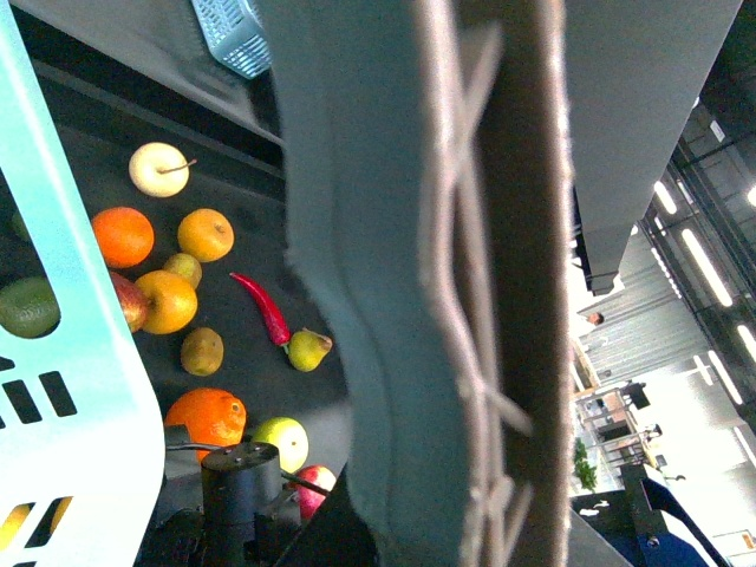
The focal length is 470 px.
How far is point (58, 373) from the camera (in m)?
0.201
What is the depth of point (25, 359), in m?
0.199
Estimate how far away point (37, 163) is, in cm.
17.6
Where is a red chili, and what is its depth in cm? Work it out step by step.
Pixel: (262, 308)
Edges: (242, 274), (286, 342)
Size in pixels = √((286 - 242)² + (342 - 274)²) = 81 px
True size ≈ 13.8 cm
Depth = focal length × true size / size in pixels = 470 × 13.8 / 81 = 80.1 cm
